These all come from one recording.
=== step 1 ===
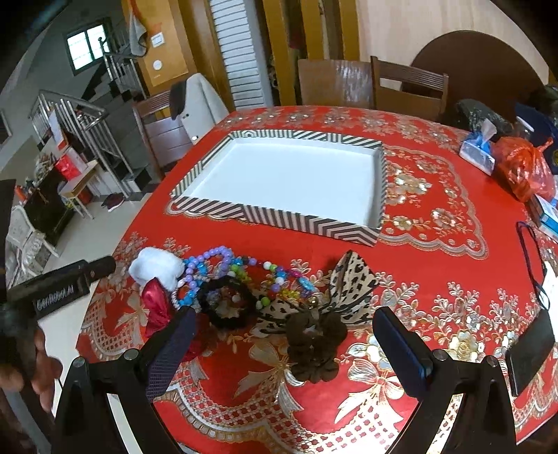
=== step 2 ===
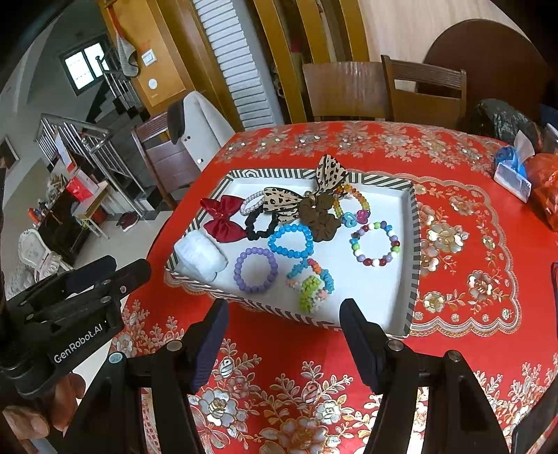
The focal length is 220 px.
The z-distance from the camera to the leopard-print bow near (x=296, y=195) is 12.3 in.
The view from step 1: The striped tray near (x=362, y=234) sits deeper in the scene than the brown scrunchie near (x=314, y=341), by 2.4 in.
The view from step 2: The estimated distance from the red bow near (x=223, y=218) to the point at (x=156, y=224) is 71.4 in.
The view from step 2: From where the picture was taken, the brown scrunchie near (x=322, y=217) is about 11.3 in away.
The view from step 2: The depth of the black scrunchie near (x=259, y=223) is 13.2 in.
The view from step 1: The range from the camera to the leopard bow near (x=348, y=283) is 8.2 in.
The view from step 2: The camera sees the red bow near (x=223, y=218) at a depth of 13.1 in.
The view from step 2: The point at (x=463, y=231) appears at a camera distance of 9.3 in.
